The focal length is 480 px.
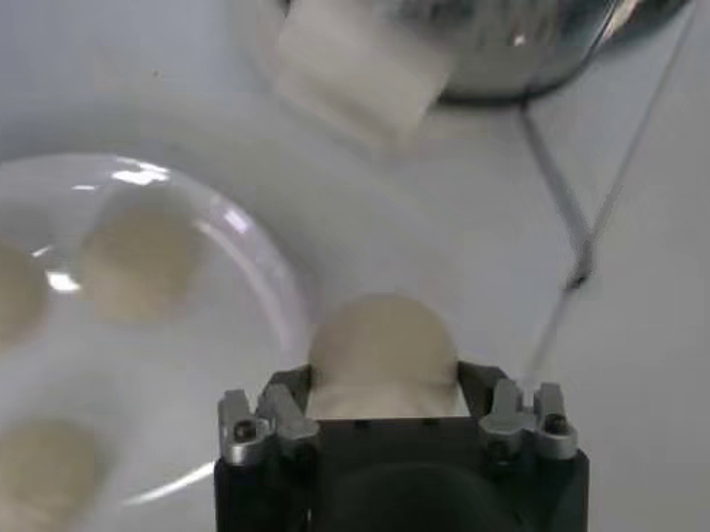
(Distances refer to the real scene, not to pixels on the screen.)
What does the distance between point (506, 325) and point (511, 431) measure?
1.244 feet

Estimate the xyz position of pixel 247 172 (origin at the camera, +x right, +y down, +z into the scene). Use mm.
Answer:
(-94, -82, 429)

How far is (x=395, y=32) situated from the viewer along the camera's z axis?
0.230 m

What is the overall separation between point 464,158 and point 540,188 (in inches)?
3.87

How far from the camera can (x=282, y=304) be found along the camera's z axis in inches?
16.73

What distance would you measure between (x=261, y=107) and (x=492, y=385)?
331 millimetres

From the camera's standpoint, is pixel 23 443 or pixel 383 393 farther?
pixel 23 443

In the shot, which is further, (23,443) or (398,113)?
(23,443)

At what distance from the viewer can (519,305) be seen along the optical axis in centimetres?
51.7

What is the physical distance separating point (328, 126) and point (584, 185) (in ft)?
0.978

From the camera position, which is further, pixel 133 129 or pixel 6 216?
pixel 133 129

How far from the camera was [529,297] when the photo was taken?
1.709 feet

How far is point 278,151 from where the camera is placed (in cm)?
43.6

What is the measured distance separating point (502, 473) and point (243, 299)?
1.013ft

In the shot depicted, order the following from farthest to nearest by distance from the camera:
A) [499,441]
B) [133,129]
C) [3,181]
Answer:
[133,129] → [3,181] → [499,441]

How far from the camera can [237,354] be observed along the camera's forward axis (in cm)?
41.9

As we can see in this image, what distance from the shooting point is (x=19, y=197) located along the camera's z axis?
35.9 centimetres

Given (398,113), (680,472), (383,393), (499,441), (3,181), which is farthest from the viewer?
(680,472)

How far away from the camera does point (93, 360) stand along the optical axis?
1.281ft

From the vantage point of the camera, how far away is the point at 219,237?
1.326ft

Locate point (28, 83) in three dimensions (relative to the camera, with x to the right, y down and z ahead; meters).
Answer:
(-0.249, -0.139, 0.377)

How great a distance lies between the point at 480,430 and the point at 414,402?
0.077m

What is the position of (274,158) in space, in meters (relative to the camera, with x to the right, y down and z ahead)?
(-0.072, -0.096, 0.435)
